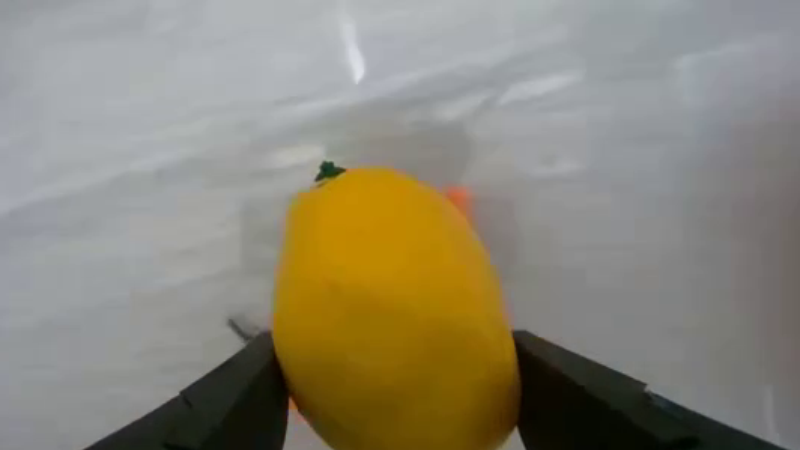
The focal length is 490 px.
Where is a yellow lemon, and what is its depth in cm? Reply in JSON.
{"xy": [390, 325], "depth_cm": 8.0}
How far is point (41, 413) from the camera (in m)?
0.191
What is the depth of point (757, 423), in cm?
18.9
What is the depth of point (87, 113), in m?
0.166
